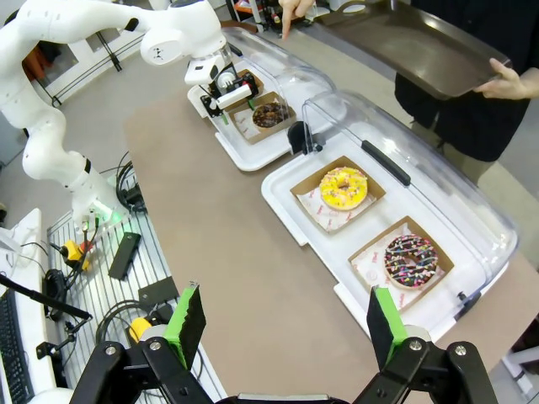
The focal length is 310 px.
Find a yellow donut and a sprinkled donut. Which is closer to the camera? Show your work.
Yellow donut: pixel (343, 187), depth ~ 58.8 cm
Sprinkled donut: pixel (410, 258), depth ~ 47.0 cm
Compare the depths: 47.0 < 58.8
Answer: sprinkled donut
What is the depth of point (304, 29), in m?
2.765
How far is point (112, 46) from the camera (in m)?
3.147
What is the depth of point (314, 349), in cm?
47.0
